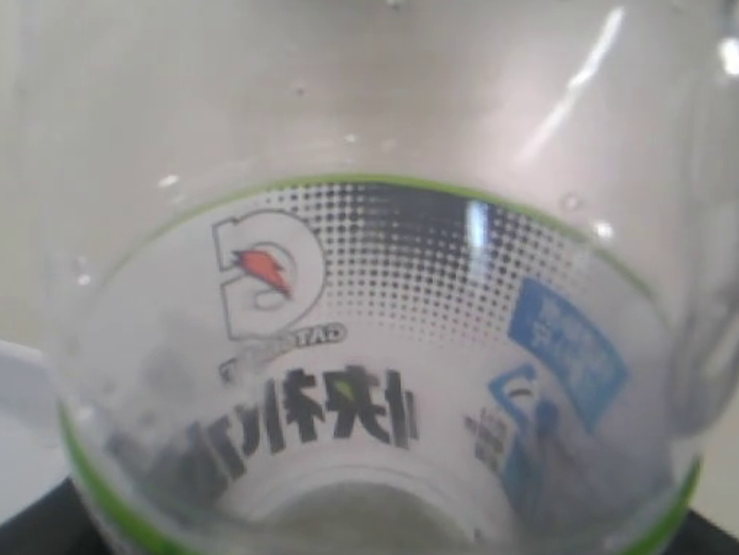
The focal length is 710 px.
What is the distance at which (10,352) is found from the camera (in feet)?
0.756

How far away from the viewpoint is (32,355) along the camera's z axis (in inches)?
9.04

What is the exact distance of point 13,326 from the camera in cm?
24.2

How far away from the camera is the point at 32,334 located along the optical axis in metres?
0.240

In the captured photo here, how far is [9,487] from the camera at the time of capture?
198 mm

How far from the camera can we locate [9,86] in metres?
0.351
